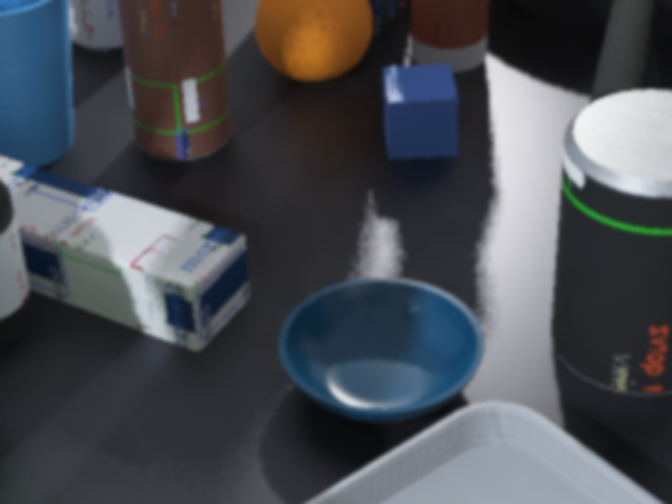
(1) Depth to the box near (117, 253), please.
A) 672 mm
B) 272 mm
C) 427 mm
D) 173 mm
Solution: A
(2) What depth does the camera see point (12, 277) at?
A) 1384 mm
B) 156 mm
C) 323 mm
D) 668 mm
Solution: D
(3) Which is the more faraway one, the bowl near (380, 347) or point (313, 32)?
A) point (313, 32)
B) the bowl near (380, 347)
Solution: A
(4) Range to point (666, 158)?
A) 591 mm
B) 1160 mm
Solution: A
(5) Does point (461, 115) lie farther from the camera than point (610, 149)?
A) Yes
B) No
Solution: A
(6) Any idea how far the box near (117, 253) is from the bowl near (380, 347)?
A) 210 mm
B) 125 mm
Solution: B
